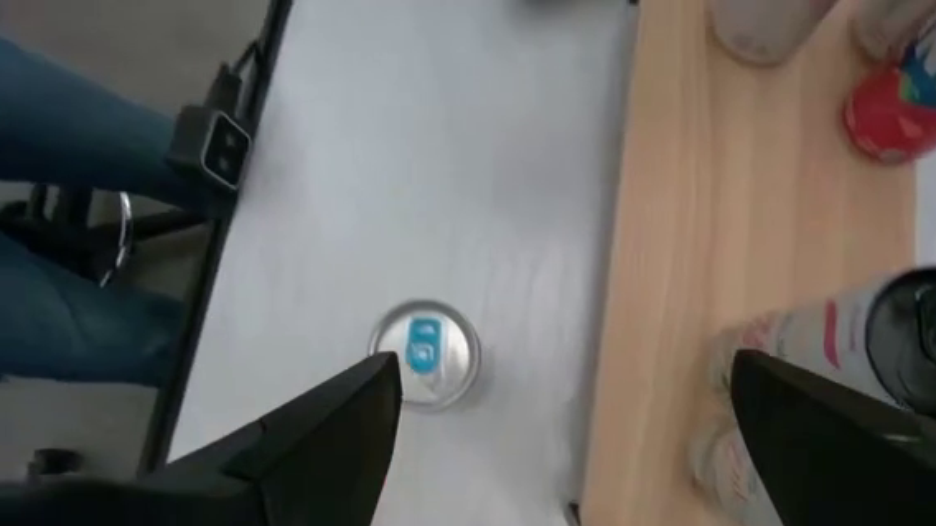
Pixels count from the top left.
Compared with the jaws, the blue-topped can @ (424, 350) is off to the left.
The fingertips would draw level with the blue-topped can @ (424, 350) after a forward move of 12.5 centimetres.
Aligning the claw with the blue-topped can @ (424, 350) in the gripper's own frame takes 5.4 centimetres left and 5.3 centimetres down.
